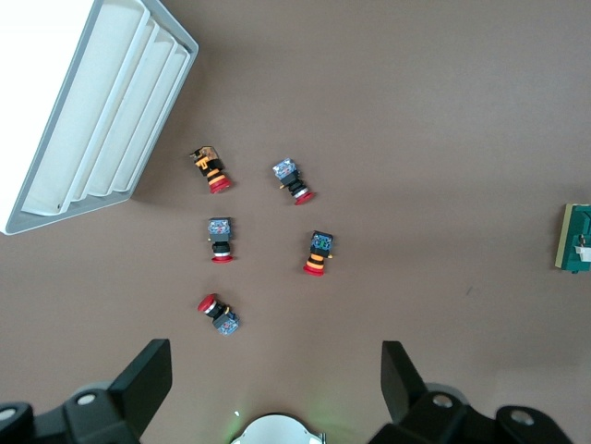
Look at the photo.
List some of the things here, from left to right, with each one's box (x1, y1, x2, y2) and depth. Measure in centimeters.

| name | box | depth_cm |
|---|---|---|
| small toy figure | [190, 146, 232, 193] | 58.5 |
| small toy figure | [198, 293, 239, 336] | 64.9 |
| small toy figure | [208, 217, 233, 264] | 61.2 |
| small toy figure | [272, 158, 314, 205] | 59.6 |
| small toy figure | [303, 231, 333, 277] | 62.3 |

